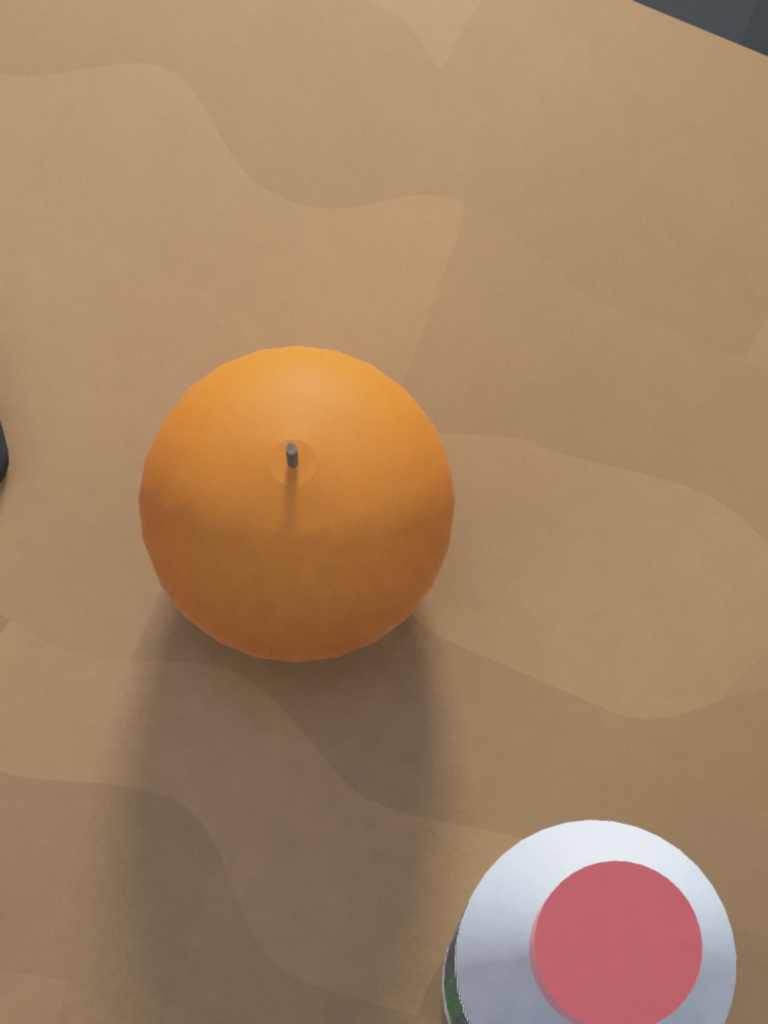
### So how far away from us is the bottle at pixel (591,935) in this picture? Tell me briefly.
15.5 inches, roughly.

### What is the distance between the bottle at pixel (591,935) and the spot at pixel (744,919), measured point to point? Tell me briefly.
Around 5.3 inches, point to point.

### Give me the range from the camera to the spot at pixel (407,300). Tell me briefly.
About 21.9 inches.

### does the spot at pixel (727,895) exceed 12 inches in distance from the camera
yep

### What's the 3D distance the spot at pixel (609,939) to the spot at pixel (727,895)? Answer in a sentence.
I get 5.2 inches.

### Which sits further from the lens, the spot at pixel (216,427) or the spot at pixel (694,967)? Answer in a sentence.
The spot at pixel (216,427) is further.

